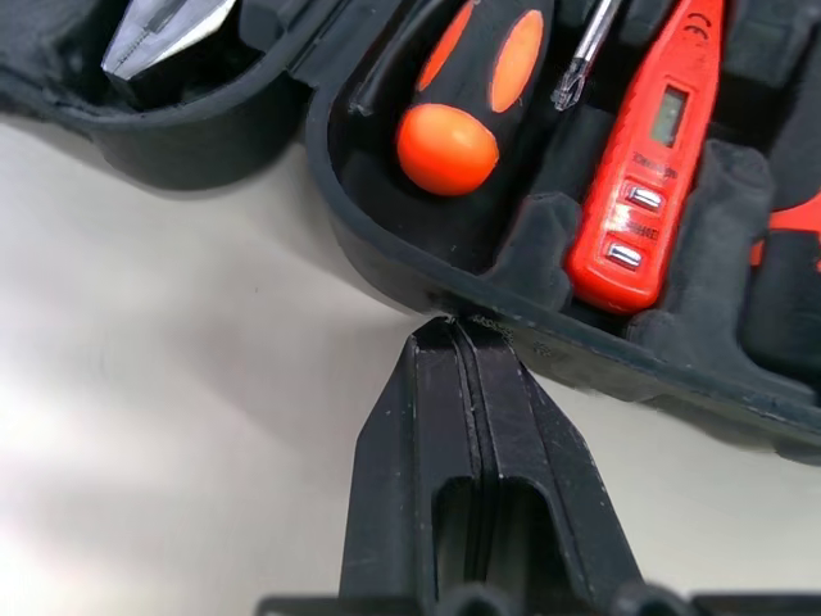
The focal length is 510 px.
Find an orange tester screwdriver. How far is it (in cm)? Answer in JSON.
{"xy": [622, 250], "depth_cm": 9.8}
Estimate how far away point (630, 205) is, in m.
0.101
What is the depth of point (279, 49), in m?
0.105
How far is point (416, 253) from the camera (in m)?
0.087
